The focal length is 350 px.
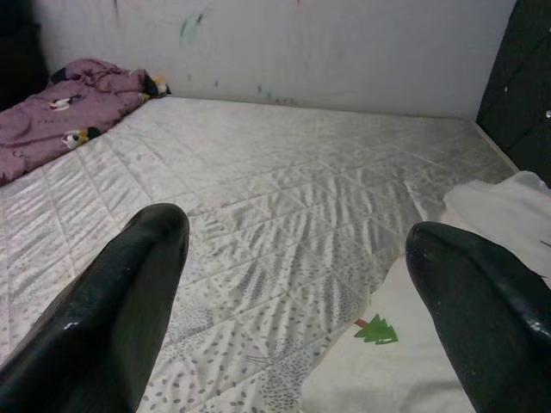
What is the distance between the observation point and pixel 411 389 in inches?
12.94

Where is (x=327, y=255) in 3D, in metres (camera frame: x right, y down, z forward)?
(0.093, 0.097, 0.662)

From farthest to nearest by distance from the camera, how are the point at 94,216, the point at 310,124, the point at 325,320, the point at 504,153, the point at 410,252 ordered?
the point at 310,124 > the point at 504,153 > the point at 94,216 > the point at 325,320 > the point at 410,252

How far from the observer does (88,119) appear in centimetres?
115.1

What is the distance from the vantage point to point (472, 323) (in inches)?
2.84

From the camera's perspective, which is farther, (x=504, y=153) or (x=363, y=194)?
(x=504, y=153)

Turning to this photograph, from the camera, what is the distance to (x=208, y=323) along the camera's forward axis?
20.72 inches

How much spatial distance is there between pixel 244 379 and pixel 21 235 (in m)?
0.551

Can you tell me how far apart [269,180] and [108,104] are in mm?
769

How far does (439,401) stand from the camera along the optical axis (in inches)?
12.45

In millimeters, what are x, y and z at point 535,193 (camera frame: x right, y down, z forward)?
(411, -19, 558)

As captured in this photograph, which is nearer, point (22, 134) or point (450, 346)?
point (450, 346)

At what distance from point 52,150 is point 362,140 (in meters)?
0.922

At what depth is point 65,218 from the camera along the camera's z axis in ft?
2.436

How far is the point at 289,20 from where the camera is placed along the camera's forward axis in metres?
1.266

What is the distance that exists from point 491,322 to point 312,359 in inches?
18.04

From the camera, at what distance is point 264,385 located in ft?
1.476

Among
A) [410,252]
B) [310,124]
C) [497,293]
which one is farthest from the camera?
[310,124]

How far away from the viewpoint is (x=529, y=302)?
6.1cm

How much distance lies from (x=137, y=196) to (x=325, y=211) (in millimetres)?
438

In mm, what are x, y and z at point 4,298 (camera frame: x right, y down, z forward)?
(-439, 151, 559)

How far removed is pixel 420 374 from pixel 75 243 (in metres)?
0.637
